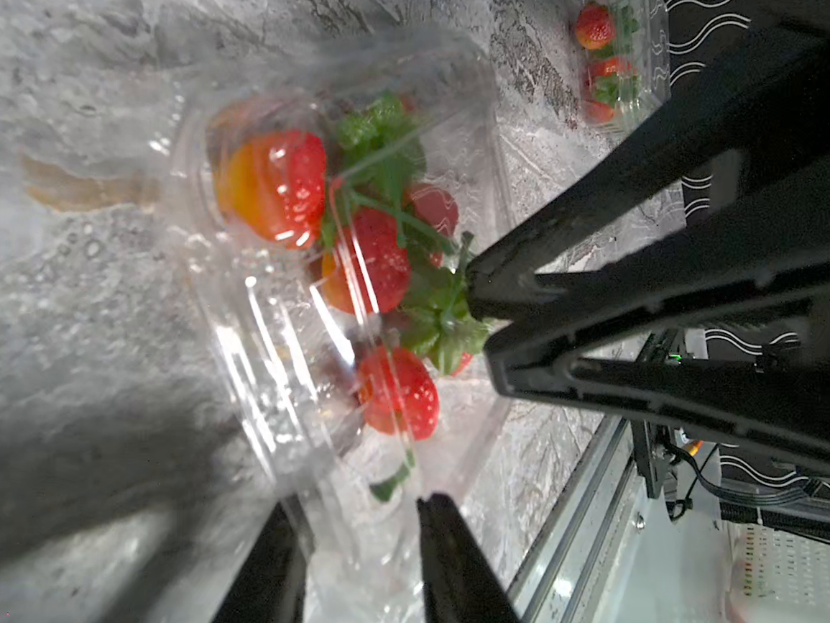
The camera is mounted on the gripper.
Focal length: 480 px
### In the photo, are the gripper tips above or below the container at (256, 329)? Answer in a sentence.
In the photo, the gripper tips are below the container at (256, 329).

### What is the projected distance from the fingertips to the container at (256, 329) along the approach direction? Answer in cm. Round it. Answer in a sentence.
Measured along the approach axis, the fingertips are short of the container at (256, 329) by 3 cm.

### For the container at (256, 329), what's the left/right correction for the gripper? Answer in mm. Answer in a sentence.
The left/right displacement of the container at (256, 329) relative to the tool tip is 27 mm to the left.

